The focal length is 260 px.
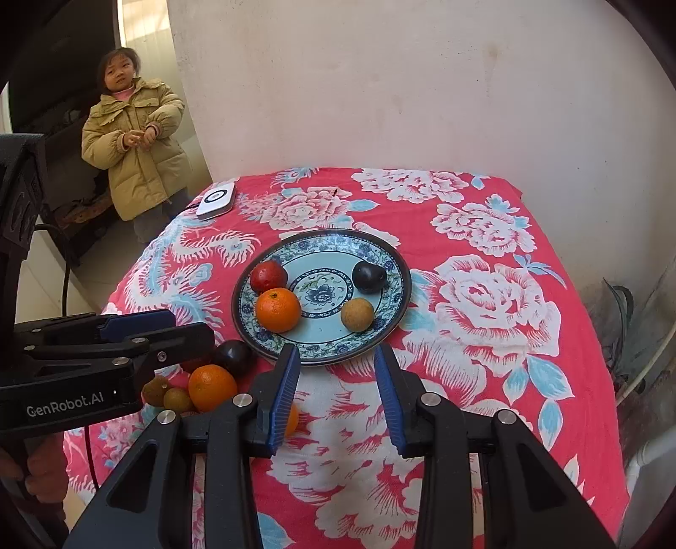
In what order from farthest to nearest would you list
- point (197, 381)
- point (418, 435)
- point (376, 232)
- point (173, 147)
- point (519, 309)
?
point (173, 147)
point (376, 232)
point (519, 309)
point (197, 381)
point (418, 435)

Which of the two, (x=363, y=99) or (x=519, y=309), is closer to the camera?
(x=519, y=309)

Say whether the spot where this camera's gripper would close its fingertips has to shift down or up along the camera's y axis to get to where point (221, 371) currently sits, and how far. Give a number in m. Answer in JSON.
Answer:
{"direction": "down", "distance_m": 0.020}

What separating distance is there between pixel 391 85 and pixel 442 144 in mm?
124

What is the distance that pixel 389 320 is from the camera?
0.590 feet

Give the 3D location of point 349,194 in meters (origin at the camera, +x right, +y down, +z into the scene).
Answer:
(0.014, -0.125, 0.345)

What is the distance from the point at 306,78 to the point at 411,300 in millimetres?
357

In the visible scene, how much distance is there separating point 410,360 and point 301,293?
0.348 ft

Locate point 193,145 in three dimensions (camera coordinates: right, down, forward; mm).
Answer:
(-935, -890, 1303)

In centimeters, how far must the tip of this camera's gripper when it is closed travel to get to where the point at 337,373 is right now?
4.6

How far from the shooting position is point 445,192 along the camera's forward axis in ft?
1.071

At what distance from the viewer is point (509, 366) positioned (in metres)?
0.149

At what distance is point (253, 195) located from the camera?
1.263 feet

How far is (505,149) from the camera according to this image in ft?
1.039

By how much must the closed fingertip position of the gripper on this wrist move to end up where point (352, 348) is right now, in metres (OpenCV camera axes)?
(0.008, 0.006, 0.039)

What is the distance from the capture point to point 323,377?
167 millimetres

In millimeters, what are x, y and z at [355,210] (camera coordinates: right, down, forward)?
(20, -91, 313)

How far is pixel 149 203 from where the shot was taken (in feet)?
2.286

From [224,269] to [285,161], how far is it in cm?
25.2

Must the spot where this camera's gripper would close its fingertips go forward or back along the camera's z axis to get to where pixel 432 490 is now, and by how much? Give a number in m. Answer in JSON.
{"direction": "back", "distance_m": 0.085}

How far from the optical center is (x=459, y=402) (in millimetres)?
139

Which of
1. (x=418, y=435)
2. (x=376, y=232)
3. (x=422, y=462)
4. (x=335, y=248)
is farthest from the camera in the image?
(x=376, y=232)

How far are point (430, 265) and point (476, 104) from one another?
0.285 m

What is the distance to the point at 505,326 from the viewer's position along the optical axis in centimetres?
17.1

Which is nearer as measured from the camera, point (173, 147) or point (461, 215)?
point (461, 215)

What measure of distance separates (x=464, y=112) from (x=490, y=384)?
0.371 m

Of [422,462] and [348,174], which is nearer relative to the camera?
[422,462]
